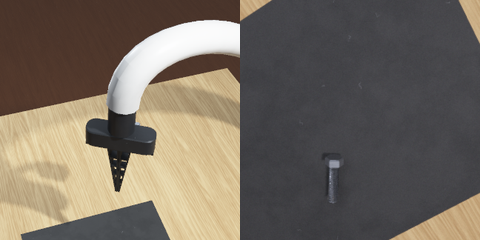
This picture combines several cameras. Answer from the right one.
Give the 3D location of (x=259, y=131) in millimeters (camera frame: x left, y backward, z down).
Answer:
(96, -312, 11)

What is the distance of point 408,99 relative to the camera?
1.026 feet

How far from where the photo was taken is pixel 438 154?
13.06 inches

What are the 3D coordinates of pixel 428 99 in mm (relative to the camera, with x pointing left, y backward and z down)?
(-63, -314, -19)

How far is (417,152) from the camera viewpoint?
12.96 inches

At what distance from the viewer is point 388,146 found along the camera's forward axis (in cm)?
32.5

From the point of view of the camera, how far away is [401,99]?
312mm

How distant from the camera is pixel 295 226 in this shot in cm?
34.5

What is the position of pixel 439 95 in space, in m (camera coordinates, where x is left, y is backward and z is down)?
(-0.074, -0.314, -0.023)

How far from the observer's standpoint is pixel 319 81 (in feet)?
0.990

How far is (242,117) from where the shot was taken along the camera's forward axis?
307 mm

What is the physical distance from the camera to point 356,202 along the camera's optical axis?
1.119 feet
